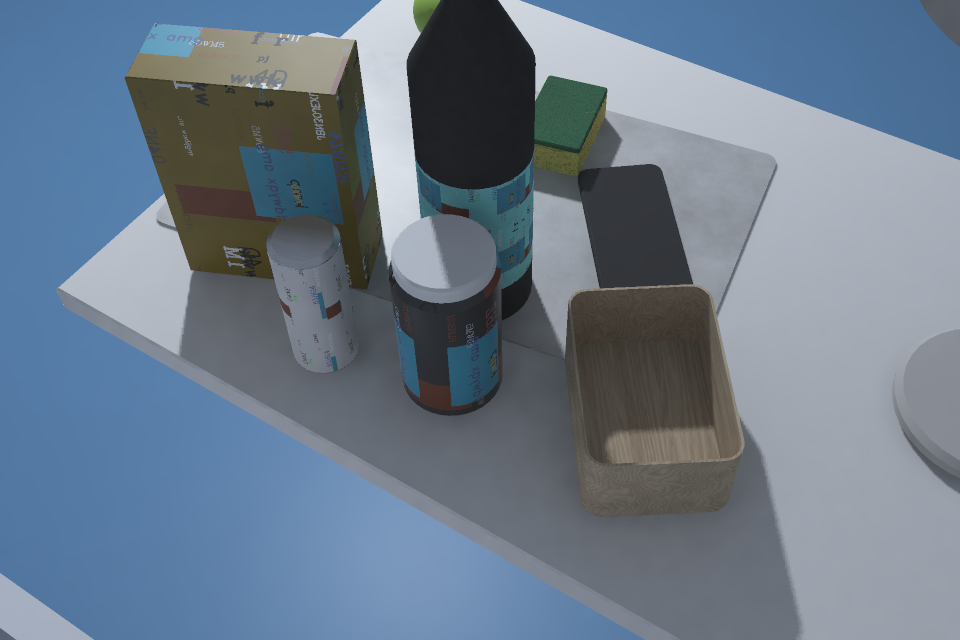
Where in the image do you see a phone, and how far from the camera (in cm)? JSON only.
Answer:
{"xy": [632, 227], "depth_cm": 97.0}

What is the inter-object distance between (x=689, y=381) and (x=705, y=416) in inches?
1.33

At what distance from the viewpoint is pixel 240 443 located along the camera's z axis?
1.95m

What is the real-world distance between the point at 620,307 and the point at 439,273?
174 mm

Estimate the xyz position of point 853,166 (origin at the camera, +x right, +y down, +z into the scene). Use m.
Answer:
(0.341, -0.140, 1.025)

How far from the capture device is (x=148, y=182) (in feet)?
7.76

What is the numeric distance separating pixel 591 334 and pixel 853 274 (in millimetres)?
238

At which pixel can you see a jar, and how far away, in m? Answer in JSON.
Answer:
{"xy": [447, 313], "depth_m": 0.761}

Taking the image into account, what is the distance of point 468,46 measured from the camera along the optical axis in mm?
721

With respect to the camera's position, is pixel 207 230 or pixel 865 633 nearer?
pixel 865 633

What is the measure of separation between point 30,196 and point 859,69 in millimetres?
1832

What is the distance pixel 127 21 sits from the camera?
271.2 cm

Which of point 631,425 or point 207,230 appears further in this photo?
point 207,230

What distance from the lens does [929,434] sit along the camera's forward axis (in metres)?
0.82

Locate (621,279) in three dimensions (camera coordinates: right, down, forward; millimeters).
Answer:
(118, -34, 933)

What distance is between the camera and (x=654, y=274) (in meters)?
0.94

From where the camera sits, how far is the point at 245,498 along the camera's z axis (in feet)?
6.19

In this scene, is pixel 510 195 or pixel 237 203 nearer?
pixel 510 195

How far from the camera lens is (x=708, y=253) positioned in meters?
0.96
